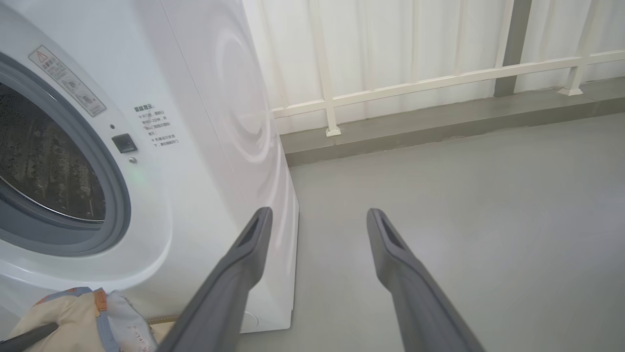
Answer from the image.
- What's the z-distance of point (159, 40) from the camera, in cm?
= 22.6
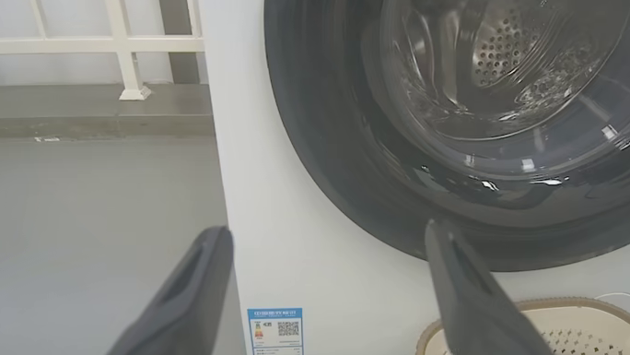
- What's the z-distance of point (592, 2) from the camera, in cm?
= 41.6
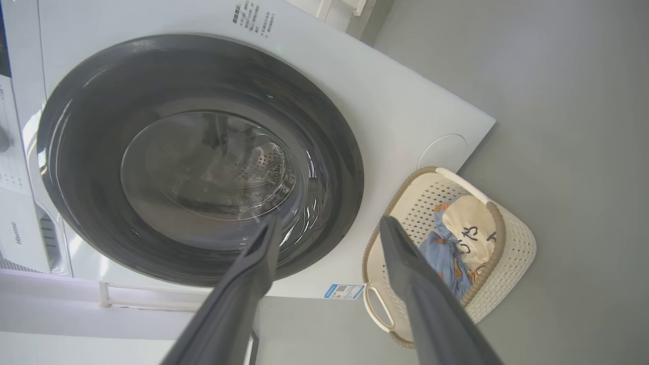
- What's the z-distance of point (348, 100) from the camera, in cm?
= 38.4
